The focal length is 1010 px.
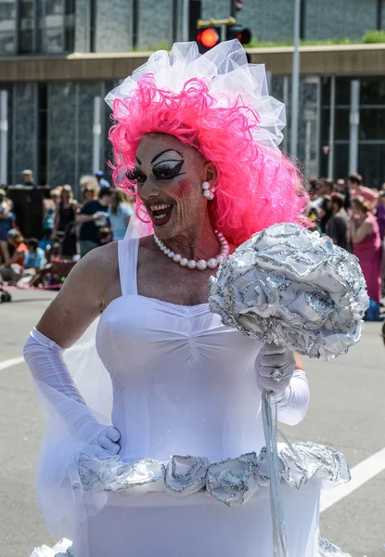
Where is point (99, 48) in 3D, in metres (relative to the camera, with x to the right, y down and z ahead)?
(-3.10, -7.66, 33.81)

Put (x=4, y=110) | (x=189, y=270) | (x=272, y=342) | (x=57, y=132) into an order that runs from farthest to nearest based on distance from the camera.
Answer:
(x=57, y=132)
(x=4, y=110)
(x=189, y=270)
(x=272, y=342)

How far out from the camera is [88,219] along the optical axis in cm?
1460

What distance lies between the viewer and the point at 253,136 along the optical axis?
136 inches

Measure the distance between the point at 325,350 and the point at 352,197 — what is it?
12.4 meters

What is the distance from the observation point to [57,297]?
3262 mm

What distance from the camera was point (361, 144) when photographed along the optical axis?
96.1ft

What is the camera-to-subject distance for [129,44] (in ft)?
115

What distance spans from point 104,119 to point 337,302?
1166 inches

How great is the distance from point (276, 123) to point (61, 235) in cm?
1391

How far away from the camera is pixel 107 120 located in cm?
3159

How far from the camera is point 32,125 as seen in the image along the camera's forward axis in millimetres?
33969

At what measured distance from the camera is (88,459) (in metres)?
2.94

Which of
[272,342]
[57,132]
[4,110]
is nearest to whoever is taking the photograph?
[272,342]

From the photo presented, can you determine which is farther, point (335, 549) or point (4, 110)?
point (4, 110)

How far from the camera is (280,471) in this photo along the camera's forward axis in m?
2.89

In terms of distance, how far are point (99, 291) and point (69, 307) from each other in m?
0.12

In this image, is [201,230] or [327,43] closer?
[201,230]

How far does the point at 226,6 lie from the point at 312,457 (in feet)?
111

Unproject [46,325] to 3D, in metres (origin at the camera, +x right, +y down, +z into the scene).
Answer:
(-0.47, 0.15, 3.29)

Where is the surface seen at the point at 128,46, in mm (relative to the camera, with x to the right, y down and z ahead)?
(-2202, -7961, 34844)

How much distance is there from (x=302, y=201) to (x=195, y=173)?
516mm

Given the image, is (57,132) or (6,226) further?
(57,132)
